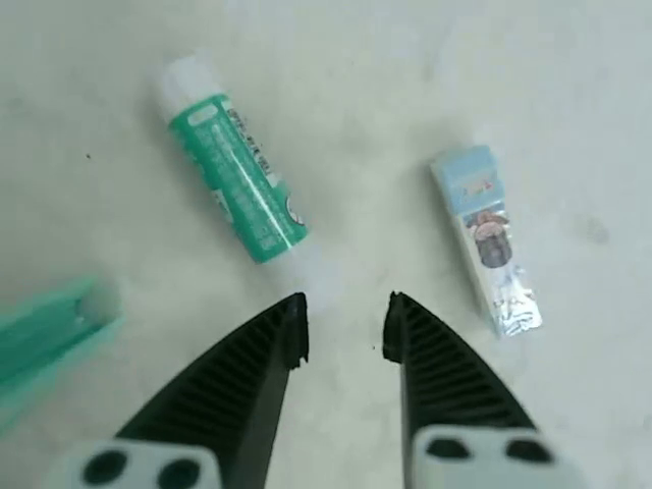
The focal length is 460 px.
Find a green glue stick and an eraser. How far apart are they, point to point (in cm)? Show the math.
Green glue stick: at (235, 172), depth ~ 12.7 cm
Eraser: at (483, 239), depth ~ 13.3 cm
Offset in the image plane ~ 7.3 cm
Depth offset = 13.3 - 12.7 = 0.6 cm
Distance = sqrt(offset in the image plane**2 + depth offset**2) = sqrt(7.3**2 + 0.6**2) = 7.3 cm
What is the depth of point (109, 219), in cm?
14.5
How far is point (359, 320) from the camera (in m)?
0.154
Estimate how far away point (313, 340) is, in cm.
15.5
